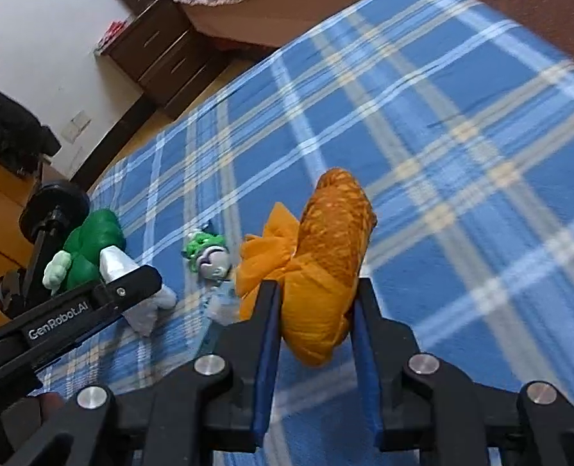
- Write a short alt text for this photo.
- Black gripper fingers around a crumpled orange item over a blue plaid cloth.
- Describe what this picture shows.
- A black gripper holds a crumpled orange and brown item above a blue plaid cloth, with a few small colourful objects lying nearby.
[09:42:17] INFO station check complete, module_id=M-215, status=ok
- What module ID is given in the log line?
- M-215
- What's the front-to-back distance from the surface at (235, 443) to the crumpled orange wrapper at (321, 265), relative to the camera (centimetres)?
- 3.9 cm more distance.
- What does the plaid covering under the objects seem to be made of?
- It seems to be made of woven fabric.
